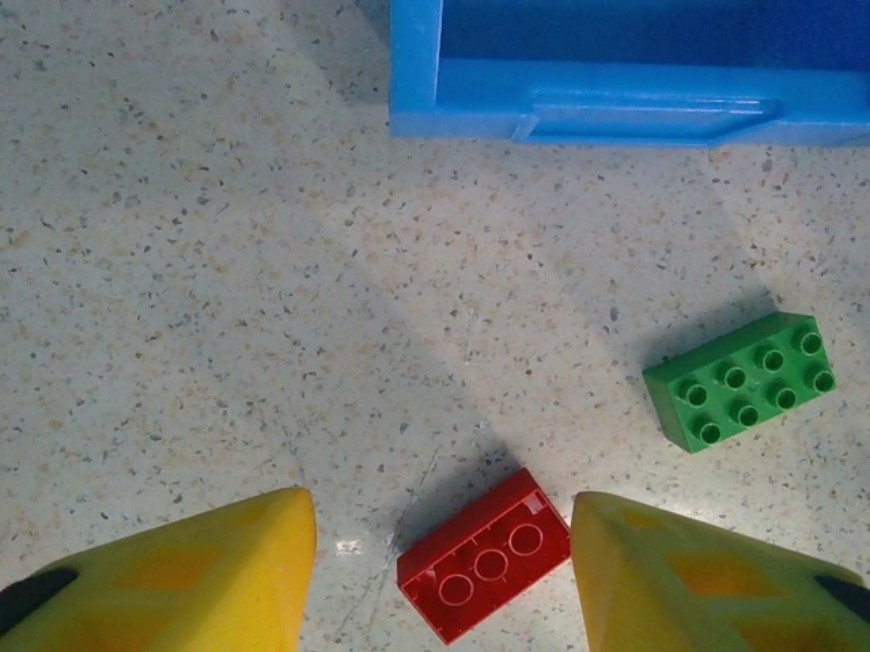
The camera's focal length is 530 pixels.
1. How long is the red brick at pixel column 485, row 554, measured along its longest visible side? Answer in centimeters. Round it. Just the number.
6
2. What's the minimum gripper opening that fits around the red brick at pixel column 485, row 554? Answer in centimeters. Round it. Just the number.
4
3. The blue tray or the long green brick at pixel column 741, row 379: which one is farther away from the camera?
long green brick
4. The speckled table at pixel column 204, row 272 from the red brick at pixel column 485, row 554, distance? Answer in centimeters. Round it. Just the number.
15
